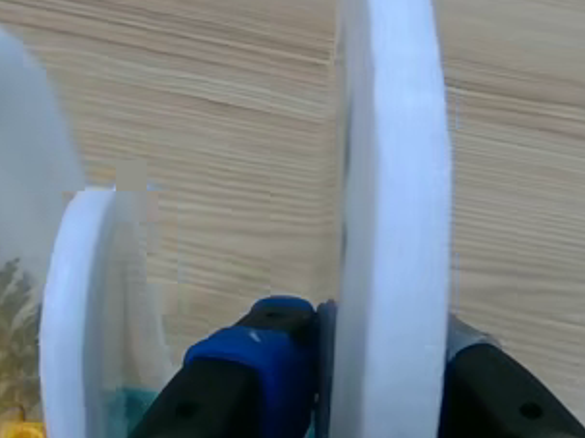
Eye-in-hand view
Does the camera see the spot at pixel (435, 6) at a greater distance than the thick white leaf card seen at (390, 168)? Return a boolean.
True
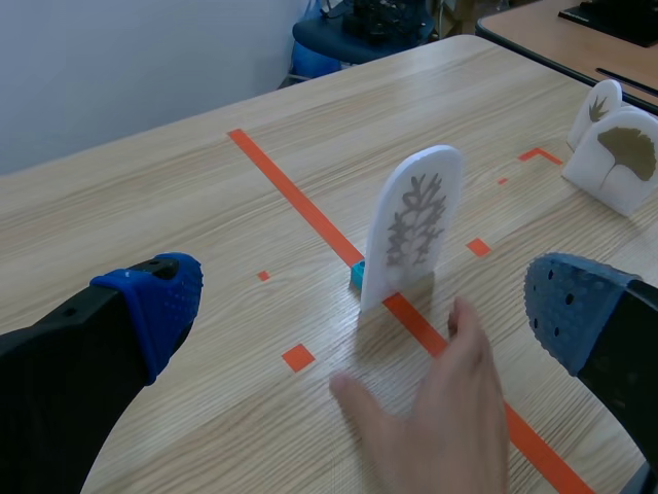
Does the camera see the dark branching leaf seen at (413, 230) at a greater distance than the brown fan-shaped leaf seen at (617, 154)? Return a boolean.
False
